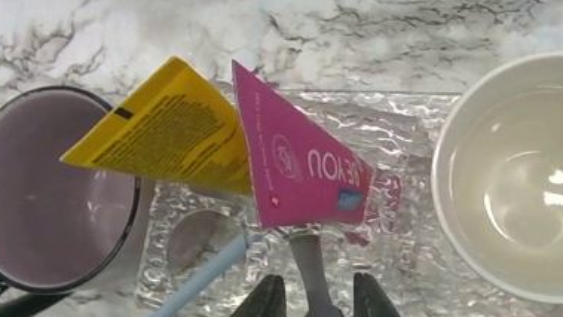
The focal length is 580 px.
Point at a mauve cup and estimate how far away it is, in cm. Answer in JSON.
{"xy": [57, 228], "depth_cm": 30.1}
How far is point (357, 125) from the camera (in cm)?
29.5
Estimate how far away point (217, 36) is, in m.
0.332
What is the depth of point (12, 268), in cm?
25.3
